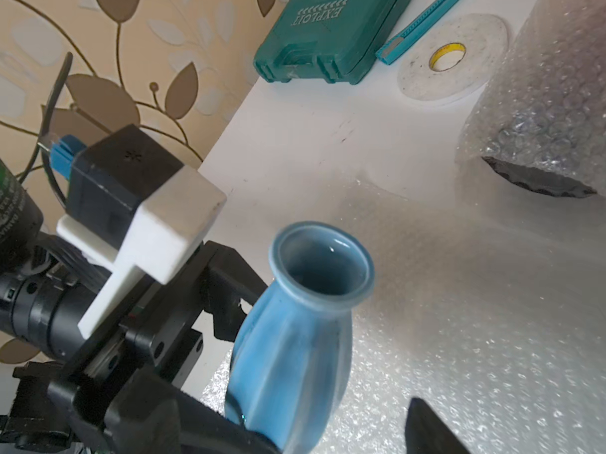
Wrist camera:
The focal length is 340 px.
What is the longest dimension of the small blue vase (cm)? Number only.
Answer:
8.7
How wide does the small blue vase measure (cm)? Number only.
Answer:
4.6
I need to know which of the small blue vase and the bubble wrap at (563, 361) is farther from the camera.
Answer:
bubble wrap
